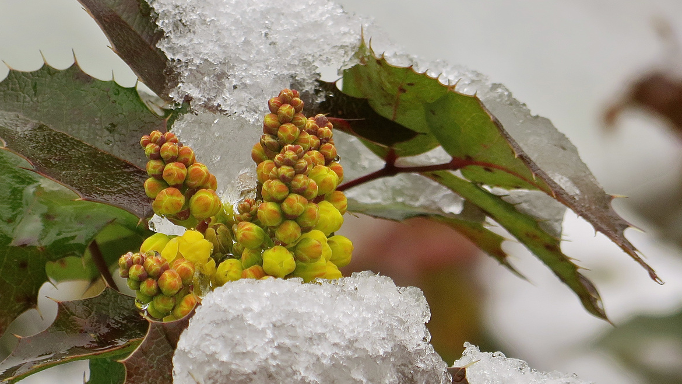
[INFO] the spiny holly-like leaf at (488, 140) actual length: 8.5 centimeters.
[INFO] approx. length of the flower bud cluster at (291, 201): 3.6 centimeters.
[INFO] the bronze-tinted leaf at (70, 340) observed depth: 18.6 centimeters.
